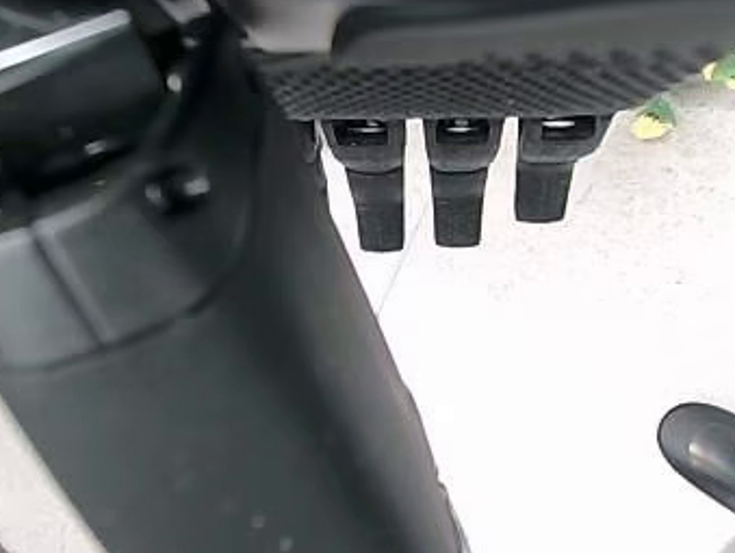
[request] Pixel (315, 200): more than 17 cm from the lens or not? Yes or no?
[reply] No.
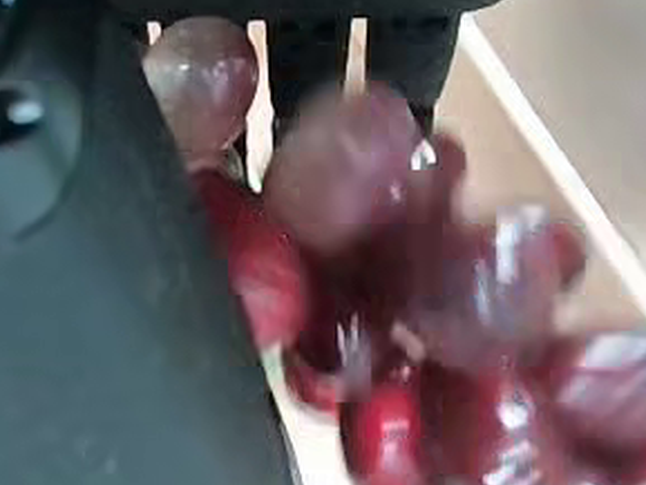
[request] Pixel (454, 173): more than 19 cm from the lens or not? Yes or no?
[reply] No.
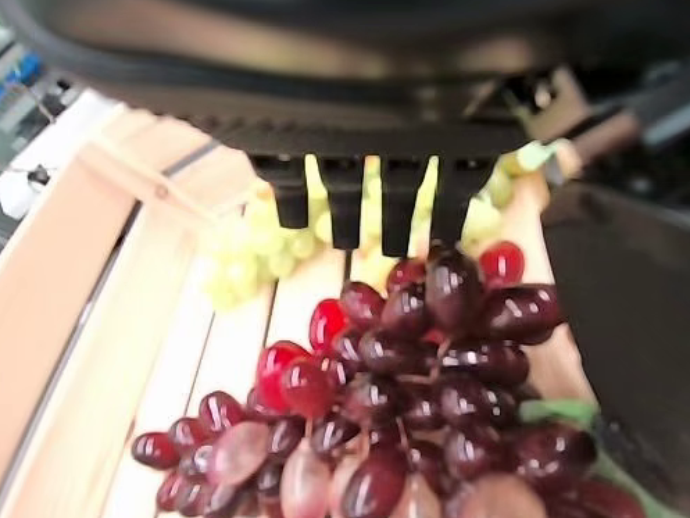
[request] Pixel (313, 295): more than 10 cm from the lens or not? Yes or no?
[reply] Yes.
